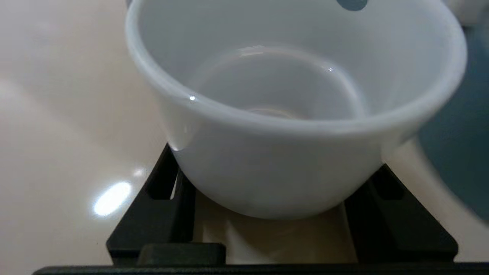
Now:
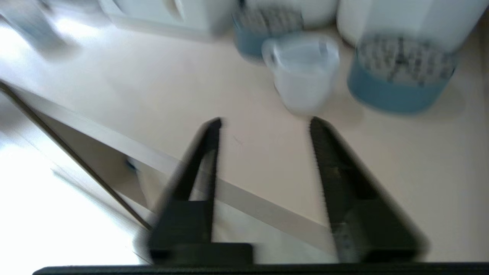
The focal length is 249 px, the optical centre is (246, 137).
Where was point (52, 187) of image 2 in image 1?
out of view
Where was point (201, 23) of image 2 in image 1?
out of view
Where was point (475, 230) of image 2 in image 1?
out of view
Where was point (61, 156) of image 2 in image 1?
out of view
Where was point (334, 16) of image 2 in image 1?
out of view
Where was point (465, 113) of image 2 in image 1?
out of view
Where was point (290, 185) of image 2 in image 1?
out of view
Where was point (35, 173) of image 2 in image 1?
out of view
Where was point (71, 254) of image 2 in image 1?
out of view
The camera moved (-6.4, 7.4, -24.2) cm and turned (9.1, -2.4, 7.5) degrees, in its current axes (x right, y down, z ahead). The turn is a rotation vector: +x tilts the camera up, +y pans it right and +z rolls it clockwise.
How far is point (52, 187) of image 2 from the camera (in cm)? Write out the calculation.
Same point in image 1: out of view, so can't triangulate
Depth: about 141.9 cm
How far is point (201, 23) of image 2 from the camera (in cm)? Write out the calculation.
Same point in image 1: out of view, so can't triangulate
Depth: about 47.7 cm
